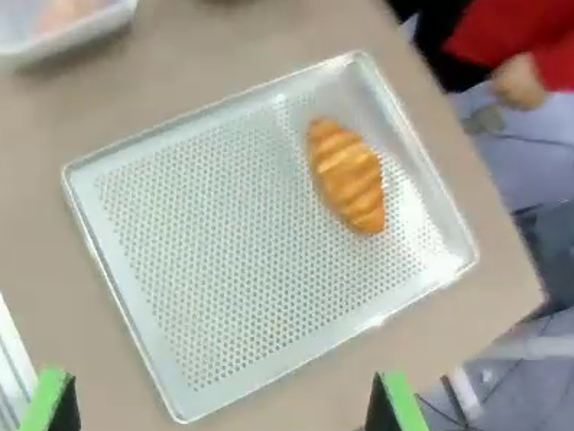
[INFO] the bread at pixel (346, 167) width across: 0.07 metres
[INFO] camera-to-perforated metal tray at pixel (237, 278) distance: 0.56 metres
[INFO] the bread at pixel (346, 167) camera range: 0.55 metres
